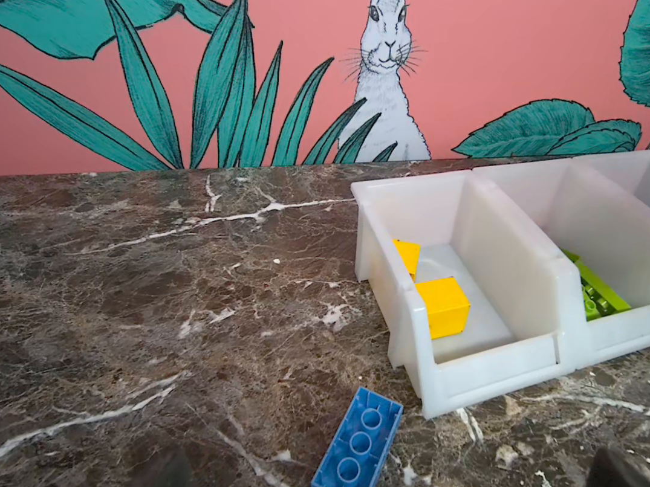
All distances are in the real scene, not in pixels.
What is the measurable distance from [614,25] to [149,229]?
632mm

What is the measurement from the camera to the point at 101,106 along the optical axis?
1.656 feet

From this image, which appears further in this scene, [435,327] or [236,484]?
[435,327]

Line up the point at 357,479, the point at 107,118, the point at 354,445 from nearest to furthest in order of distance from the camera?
1. the point at 357,479
2. the point at 354,445
3. the point at 107,118

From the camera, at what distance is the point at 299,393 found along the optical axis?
0.30 m

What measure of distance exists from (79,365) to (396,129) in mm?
433

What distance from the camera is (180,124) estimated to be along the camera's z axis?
526 mm

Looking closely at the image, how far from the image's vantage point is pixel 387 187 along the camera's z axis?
13.90 inches

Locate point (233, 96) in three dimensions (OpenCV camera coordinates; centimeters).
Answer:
(-10.5, -16.6, 51.4)

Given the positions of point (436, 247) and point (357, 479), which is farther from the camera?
point (436, 247)

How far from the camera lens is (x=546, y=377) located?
26.5 centimetres

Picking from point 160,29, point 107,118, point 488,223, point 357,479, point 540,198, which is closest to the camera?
point 357,479

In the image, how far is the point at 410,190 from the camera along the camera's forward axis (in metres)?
0.36

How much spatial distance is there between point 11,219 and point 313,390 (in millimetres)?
349

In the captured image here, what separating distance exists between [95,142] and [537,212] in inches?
20.35

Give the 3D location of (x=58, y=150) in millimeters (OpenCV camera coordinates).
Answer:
(-304, -103, 528)

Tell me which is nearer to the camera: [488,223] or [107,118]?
[488,223]

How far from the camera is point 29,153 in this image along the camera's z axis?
52.7 centimetres

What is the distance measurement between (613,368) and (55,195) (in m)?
0.56

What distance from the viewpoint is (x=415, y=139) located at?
57.3 centimetres

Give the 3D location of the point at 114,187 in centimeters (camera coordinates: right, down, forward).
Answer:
(-22.5, -5.8, 48.8)

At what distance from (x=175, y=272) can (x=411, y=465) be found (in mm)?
254

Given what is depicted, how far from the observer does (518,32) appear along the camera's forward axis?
50.1cm
